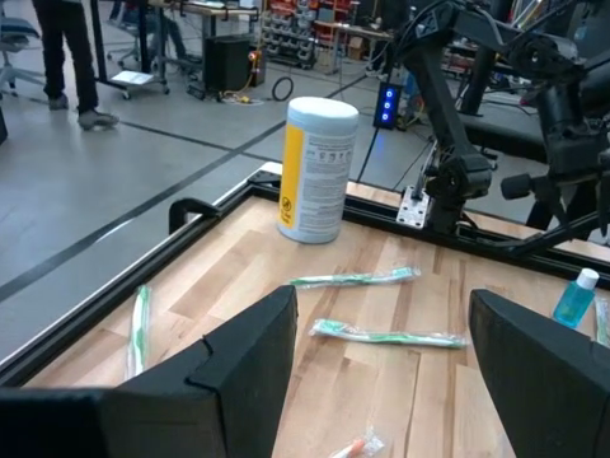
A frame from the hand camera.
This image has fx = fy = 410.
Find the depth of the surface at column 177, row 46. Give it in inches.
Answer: 188.5 inches
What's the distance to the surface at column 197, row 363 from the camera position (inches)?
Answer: 2.7 inches
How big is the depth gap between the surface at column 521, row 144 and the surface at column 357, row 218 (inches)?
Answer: 7.5 inches
